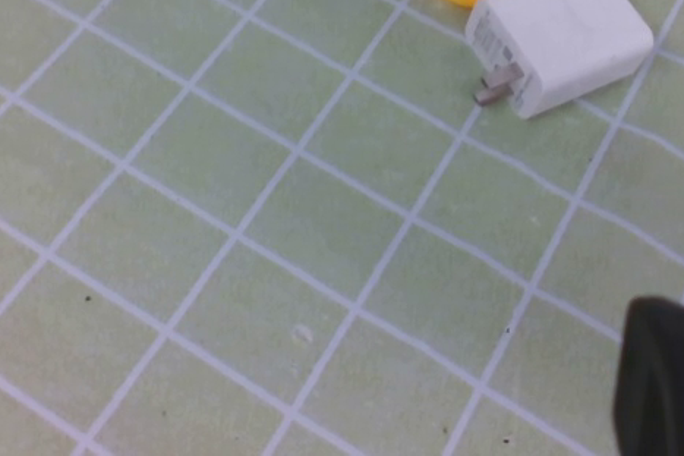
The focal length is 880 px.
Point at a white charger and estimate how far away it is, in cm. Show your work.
Location: (561, 35)
Endpoints: (484, 67), (631, 6)
Apparent span = sqrt((631 - 484)**2 + (67 - 6)**2) = 159 px
Physical span ~ 6.2 cm
Distance = focal length * physical span / apparent span = 880 * 6.2 / 159 = 34.3 cm
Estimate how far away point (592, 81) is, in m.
0.35
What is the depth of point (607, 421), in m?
0.30
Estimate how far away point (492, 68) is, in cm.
36.1
